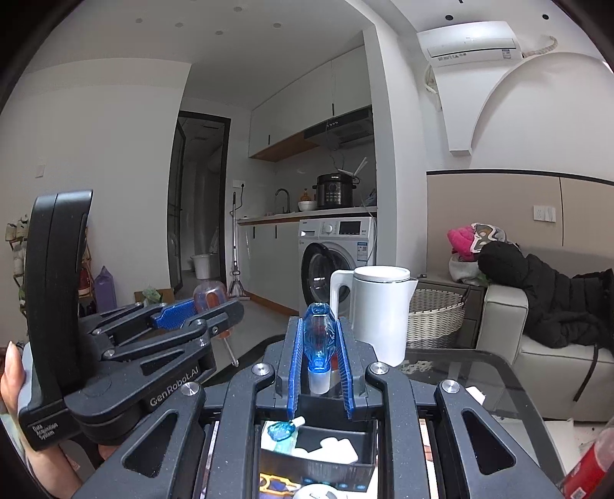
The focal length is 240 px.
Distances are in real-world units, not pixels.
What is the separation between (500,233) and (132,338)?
1549 mm

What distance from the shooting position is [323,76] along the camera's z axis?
161.5 cm

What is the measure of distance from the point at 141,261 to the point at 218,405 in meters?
1.831

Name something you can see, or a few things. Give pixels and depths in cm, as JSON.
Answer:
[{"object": "small blue bottle", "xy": [319, 338], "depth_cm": 11.6}]

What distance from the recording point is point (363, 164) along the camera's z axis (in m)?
1.589

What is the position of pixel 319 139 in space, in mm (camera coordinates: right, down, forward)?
(16, -1137, 1894)

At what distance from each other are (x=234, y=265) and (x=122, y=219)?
143.0 cm

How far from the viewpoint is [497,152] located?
1123 millimetres

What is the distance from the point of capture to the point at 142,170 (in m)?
1.300

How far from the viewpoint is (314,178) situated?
2.338 m

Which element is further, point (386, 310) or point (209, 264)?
point (209, 264)

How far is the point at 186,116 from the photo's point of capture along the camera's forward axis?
1.923 metres

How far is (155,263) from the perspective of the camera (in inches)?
57.49

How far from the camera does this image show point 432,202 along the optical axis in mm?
1519

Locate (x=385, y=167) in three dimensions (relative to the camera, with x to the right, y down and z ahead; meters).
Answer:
(0.373, -0.547, 1.196)

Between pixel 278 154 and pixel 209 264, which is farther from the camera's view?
pixel 209 264

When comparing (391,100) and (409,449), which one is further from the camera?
(391,100)

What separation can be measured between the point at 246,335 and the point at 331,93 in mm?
2081
